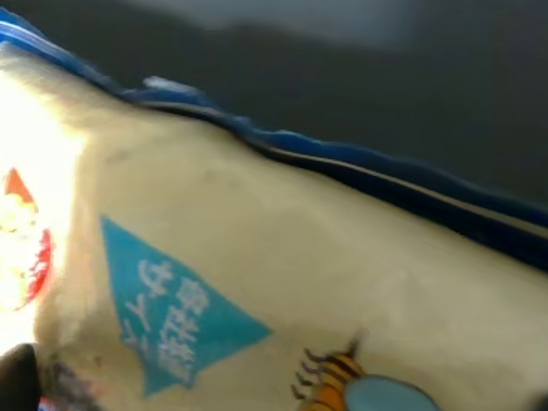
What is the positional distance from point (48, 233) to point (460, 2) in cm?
8.4

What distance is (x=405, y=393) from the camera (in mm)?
66

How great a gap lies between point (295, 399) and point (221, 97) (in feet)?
0.20

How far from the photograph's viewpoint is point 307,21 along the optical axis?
0.317 ft

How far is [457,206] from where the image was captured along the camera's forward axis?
0.294 feet

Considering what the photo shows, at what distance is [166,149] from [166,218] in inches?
0.44

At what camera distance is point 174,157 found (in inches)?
3.06

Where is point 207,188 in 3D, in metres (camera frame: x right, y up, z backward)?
(-0.011, 0.003, -0.077)

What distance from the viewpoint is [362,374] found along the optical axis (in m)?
0.07

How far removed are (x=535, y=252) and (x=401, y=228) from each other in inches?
1.19

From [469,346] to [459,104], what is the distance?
4.4 cm

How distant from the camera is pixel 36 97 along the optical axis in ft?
0.28

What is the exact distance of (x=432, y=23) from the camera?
0.09 metres

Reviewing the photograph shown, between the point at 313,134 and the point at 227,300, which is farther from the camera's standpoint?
the point at 313,134

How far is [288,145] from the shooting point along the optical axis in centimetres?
9.5

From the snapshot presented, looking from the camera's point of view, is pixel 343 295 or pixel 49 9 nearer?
pixel 343 295

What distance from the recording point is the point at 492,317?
65 millimetres

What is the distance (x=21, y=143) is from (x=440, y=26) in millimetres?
79

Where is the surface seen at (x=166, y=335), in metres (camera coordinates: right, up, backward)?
(-0.017, -0.021, -0.076)

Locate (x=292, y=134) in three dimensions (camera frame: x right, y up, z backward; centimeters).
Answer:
(0.3, 1.4, -9.6)

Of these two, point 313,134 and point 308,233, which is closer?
point 308,233
